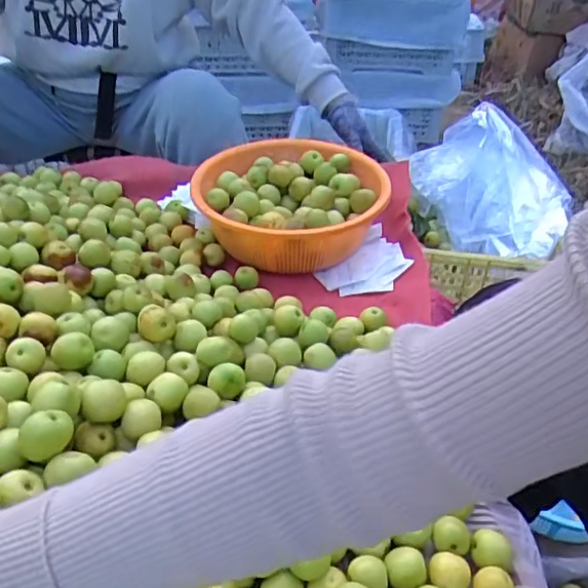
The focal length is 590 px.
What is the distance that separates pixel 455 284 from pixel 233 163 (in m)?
0.467

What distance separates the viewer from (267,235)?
73.8 cm

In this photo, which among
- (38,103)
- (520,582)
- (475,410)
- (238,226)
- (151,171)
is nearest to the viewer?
(475,410)

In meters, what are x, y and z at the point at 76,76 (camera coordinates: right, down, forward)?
(-0.469, -0.469, 1.273)

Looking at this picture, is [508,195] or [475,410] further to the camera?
[508,195]

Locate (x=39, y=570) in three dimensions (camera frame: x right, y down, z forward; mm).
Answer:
(-118, 128, 277)

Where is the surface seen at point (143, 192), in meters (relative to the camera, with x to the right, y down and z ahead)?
(-0.277, -0.187, 1.086)

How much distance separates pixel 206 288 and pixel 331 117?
0.586 meters

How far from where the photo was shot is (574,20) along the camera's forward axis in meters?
2.396

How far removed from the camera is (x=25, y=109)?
4.559 ft

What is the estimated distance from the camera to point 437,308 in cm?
70.8

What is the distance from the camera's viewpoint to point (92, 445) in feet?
1.594

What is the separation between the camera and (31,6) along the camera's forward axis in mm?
1225

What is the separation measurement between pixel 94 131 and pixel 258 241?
0.825 meters

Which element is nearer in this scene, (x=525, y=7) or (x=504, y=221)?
(x=504, y=221)

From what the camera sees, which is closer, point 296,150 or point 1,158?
point 296,150

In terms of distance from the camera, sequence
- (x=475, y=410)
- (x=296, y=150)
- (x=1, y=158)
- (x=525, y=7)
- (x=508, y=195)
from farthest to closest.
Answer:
1. (x=525, y=7)
2. (x=1, y=158)
3. (x=508, y=195)
4. (x=296, y=150)
5. (x=475, y=410)

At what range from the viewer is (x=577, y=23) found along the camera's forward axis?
241.6 centimetres

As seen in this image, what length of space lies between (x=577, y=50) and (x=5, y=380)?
252.9 centimetres

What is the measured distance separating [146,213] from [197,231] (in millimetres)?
101

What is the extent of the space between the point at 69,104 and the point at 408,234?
3.041 ft

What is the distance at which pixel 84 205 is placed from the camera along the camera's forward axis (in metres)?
0.898

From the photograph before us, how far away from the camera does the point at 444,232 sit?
1253mm
